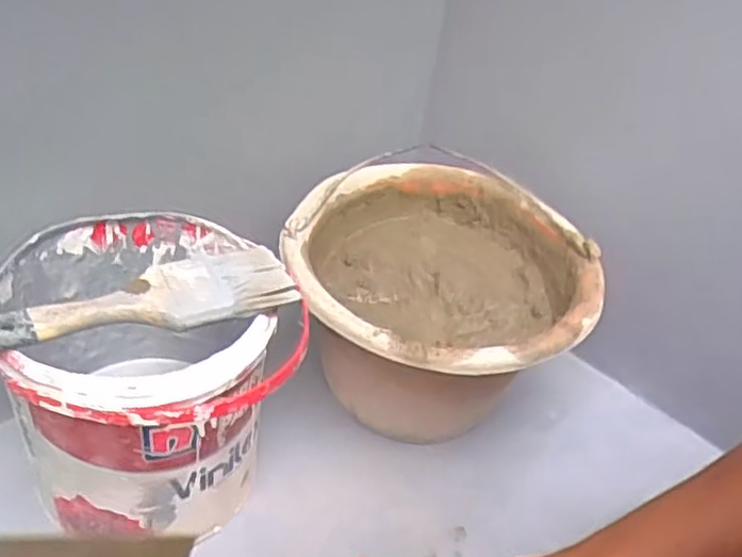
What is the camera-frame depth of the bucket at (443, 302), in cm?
61.7
